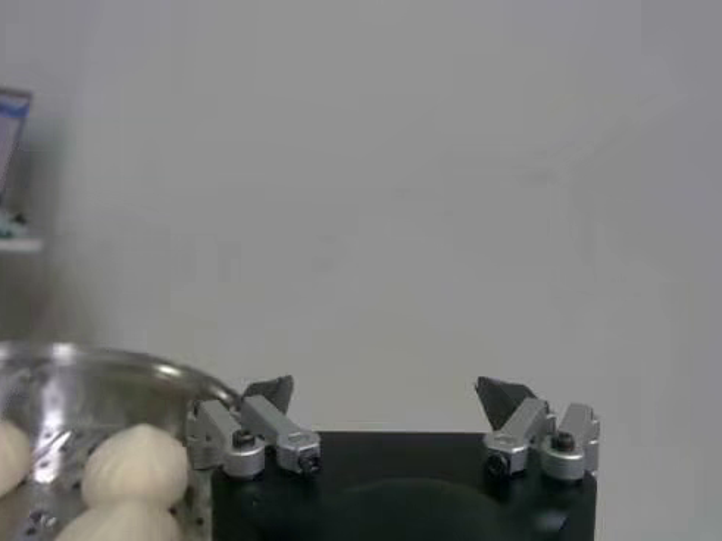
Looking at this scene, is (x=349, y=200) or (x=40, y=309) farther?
(x=40, y=309)

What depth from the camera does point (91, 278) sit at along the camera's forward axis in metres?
0.948

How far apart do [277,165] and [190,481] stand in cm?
40.6

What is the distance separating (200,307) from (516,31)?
1.840 feet

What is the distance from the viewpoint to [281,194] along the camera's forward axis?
0.638 metres

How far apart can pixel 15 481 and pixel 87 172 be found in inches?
31.14

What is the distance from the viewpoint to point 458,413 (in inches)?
18.56

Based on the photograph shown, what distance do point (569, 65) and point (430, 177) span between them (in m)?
0.160

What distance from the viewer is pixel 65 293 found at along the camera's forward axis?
3.325ft

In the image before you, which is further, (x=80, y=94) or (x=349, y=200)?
(x=80, y=94)

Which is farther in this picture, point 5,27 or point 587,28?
point 5,27

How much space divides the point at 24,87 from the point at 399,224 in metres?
1.084

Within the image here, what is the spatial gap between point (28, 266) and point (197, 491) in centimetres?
101.2

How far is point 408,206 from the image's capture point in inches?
20.21

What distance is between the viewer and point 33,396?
1.392ft

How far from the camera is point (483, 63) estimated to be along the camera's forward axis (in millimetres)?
465

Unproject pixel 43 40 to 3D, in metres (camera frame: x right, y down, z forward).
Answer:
(-0.719, -0.520, 1.087)

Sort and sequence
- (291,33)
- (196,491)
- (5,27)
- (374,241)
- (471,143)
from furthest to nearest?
(5,27) > (291,33) > (374,241) > (471,143) > (196,491)

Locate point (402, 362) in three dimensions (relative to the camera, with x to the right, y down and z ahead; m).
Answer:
(0.044, 0.098, 0.512)

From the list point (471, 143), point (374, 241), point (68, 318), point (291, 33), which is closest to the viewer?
point (471, 143)

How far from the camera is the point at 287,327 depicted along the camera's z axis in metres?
0.621

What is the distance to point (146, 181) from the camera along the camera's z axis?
0.849 meters

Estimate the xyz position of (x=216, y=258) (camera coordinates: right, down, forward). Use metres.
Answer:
(-0.214, -0.019, 0.718)
